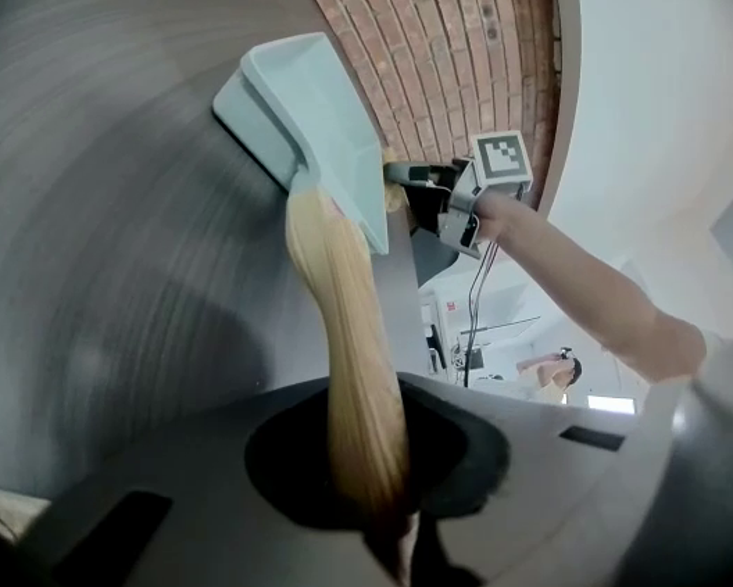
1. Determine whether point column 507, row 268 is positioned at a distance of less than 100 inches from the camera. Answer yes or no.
Yes
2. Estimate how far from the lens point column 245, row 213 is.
Around 3.2 inches
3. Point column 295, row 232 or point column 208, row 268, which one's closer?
Point column 208, row 268
